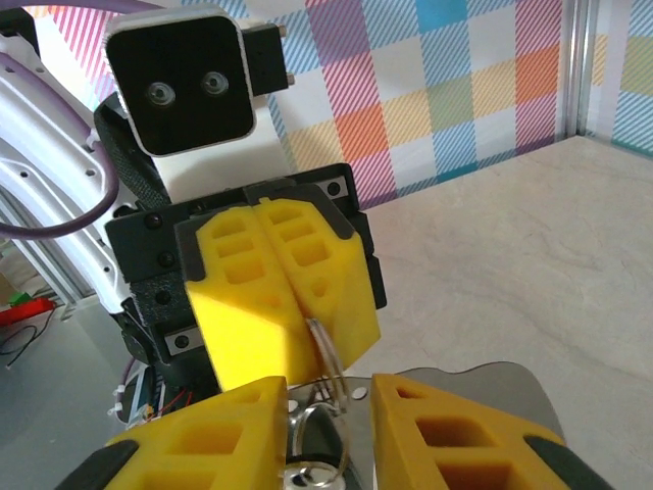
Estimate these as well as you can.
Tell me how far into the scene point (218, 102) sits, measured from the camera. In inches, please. 5.5 inches
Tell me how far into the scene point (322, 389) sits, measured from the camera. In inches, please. 3.6 inches
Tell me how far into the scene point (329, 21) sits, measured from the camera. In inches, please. 24.5 inches
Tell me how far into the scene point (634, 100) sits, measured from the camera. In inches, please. 26.3 inches
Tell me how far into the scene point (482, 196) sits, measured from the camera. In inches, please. 26.4 inches
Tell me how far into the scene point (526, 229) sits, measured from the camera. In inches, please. 22.5 inches
